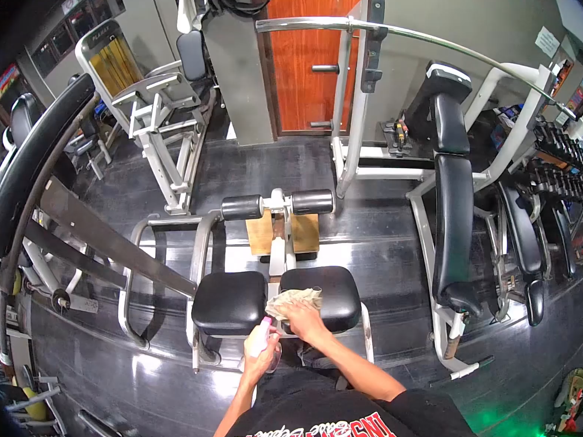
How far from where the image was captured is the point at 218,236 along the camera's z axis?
1.567 metres

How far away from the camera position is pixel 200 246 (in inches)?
52.76

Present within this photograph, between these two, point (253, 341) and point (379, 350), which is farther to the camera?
point (379, 350)

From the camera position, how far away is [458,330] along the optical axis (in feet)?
3.062

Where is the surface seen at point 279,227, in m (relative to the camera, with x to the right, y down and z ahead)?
(-0.059, 0.047, 1.137)

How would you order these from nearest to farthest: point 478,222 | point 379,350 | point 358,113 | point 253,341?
point 253,341 < point 358,113 < point 379,350 < point 478,222

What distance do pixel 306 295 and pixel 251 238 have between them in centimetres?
82.6

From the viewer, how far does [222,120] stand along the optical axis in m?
2.083

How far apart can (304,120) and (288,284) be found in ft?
4.812

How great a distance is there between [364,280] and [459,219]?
711mm

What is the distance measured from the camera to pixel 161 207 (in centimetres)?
186.6

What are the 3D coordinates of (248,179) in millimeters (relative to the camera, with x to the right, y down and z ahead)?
(-334, -302, 1742)

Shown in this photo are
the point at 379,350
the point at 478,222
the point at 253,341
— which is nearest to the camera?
the point at 253,341

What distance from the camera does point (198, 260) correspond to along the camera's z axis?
51.88 inches

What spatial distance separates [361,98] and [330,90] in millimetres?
736

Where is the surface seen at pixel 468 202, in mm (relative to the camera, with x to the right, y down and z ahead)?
(979, -98, 986)

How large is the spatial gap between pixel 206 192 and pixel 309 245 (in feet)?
3.182

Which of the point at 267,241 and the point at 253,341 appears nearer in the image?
the point at 253,341

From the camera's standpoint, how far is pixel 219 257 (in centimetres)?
153.0

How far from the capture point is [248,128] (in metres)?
1.730

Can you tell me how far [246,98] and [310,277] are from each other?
1374 mm

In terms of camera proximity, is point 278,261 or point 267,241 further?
point 267,241

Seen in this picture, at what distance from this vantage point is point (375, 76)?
2.135 ft
